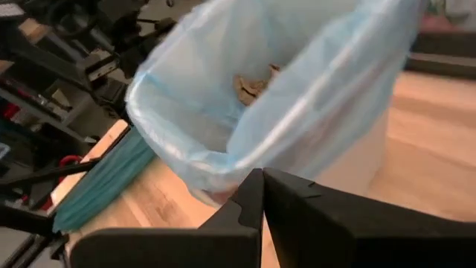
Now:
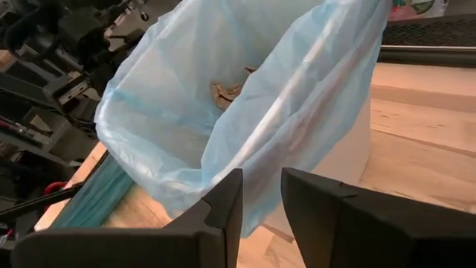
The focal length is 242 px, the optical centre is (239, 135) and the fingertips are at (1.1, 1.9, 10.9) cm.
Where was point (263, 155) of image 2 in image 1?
[285, 149]
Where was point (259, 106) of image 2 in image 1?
[284, 102]
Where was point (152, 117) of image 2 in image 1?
[178, 102]
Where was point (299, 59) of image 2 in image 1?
[326, 63]
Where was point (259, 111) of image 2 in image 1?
[284, 107]
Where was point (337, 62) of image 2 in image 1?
[362, 69]
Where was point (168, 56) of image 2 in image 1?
[199, 46]
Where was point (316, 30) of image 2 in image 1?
[346, 36]
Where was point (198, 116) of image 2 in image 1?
[220, 106]
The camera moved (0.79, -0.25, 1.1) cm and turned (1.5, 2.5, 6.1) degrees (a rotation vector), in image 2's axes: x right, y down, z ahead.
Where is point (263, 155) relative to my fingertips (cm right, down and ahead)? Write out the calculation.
Same point in image 1: (285, 149)
Lens distortion: small
Without the rotation = (285, 149) rotated by (-1.5, -2.5, -6.1) degrees = (276, 151)
Disparity in x = 276 - 263 = 13 px
Pixels from centre = 276 - 239 = 37 px
Depth = (focal length * move right - pixels from centre * move ahead) / disparity = (242 * 0.79 - 37 * 1.1) / 13 = (191.18 - 40.7) / 13 = 150.48 / 13 = 11.6 cm
Right of the camera = (x - centre x) * depth / focal length = (263 - 239) * 11.6 / 242 = 1.2 cm
Down from the camera = (y - centre y) * depth / focal length = (155 - 135) * 11.6 / 242 = 1.0 cm
From the fingertips = (right, down, depth) - fingertips = (1.2, 1.0, 11.6) - (1.1, 1.9, 10.9) = (0.1, -0.9, 0.7) cm
Between the fingers? maybe
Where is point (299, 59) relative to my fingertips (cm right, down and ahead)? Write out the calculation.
Same point in image 1: (326, 63)
Lens distortion: small
Without the rotation = (326, 63) rotated by (-1.5, -2.5, -6.1) degrees = (306, 63)
Disparity in x = 306 - 299 = 7 px, too small to triangulate
Estimated depth ≈ 12.8 cm
Right of the camera = (x - centre x) * depth / focal length = (299 - 239) * 12.8 / 242 = 3.2 cm
Down from the camera = (y - centre y) * depth / focal length = (59 - 135) * 12.8 / 242 = -4.0 cm
From the fingertips = (right, down, depth) - fingertips = (3.2, -4.0, 12.8) - (1.1, 1.9, 10.9) = (2.1, -5.9, 1.9) cm
Between the fingers? no
